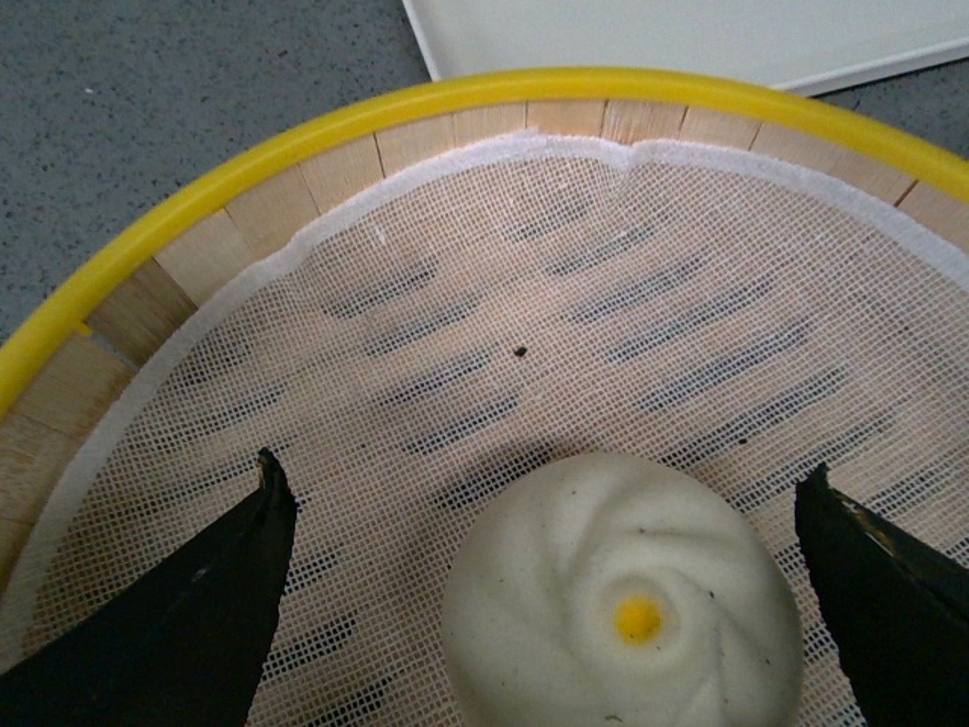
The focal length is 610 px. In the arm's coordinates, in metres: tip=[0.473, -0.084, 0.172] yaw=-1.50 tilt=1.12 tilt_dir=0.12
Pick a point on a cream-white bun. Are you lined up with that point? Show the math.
Cream-white bun: at (621, 612)
Going straight down, the gripper lands at: (536, 499)
Error right in the picture ≈ 0.011 m
Error up in the picture ≈ -0.021 m
Picture right, in the arm's axes = (cos(yaw), sin(yaw)) = (cos(-1.50), sin(-1.50)) = (0.071, -0.997)
Picture up, in the arm's axes = (-sin(yaw), cos(yaw)) = (0.997, 0.071)
Move = error right × picture right + error up × picture up = 0.011 × (0.071, -0.997) + (-0.021) × (0.997, 0.071) = (-0.020, -0.012) m
New position = tip + move = (0.473, -0.084) + (-0.020, -0.012) = (0.453, -0.096) m
Distance to move = √((-0.020)² + (-0.012)²) = 0.023 m
Lined up (within 0.02 m)? 0.023 ≥ 0.02, so no
